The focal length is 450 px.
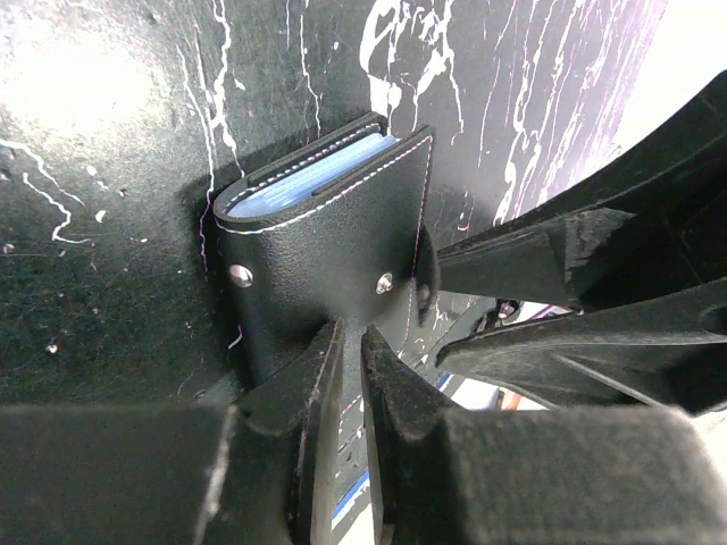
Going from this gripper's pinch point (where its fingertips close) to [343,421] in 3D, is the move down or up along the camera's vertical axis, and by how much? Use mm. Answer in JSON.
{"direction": "down", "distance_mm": 59}

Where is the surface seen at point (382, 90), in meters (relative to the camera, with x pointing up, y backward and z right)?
(0.059, -0.142, 0.009)

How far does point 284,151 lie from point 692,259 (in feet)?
0.472

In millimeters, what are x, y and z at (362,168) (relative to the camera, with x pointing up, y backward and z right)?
(29, -119, 2)

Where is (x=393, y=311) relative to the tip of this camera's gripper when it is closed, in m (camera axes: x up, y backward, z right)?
(0.005, -0.026, 0.017)

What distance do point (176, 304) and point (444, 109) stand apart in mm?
130

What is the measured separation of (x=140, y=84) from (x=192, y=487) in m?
0.077

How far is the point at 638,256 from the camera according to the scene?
172 mm

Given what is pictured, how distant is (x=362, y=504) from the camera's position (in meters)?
0.331

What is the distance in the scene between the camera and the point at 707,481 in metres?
0.031

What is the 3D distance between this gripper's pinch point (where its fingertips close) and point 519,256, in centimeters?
7.3

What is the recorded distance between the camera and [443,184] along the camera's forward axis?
0.209 meters

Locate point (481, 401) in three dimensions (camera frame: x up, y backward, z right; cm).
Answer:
(-16.8, -59.3, 16.8)

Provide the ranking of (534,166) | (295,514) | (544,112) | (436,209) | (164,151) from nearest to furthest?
1. (295,514)
2. (164,151)
3. (436,209)
4. (544,112)
5. (534,166)

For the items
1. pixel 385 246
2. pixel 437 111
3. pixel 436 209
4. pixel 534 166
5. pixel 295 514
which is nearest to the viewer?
pixel 295 514

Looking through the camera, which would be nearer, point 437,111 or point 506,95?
point 437,111

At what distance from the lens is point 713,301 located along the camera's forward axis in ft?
0.391

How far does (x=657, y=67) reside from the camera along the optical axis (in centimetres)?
55.2

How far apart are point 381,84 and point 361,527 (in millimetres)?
344

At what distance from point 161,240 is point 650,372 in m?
0.156

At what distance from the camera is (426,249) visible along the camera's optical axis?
0.165 metres

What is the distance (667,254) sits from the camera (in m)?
0.162

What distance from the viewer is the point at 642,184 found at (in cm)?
14.9

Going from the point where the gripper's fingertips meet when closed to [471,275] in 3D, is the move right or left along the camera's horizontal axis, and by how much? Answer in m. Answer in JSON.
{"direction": "right", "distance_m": 0.048}

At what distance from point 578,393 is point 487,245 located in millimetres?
63

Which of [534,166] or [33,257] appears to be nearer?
[33,257]
